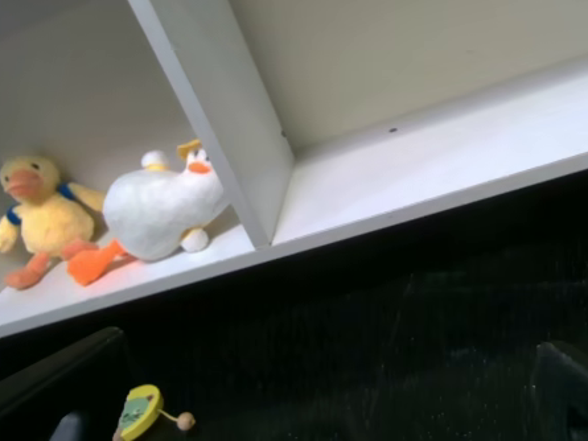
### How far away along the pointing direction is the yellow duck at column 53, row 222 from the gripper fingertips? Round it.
about 0.29 meters

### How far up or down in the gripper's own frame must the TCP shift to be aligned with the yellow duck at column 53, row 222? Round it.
0.14 meters down

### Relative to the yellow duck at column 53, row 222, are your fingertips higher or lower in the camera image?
lower

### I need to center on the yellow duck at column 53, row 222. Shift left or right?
left

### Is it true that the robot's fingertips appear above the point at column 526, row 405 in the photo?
yes

